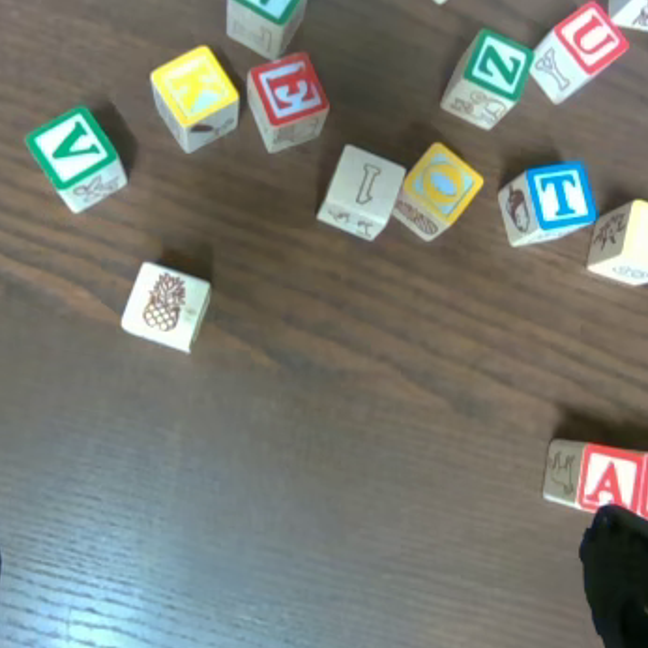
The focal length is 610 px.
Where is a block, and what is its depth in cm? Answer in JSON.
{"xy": [70, 147], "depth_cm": 26.1}
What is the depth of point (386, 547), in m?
0.286
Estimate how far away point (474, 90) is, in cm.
29.2
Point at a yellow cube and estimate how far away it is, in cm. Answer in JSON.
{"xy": [637, 251], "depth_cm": 28.6}
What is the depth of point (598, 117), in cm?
32.6
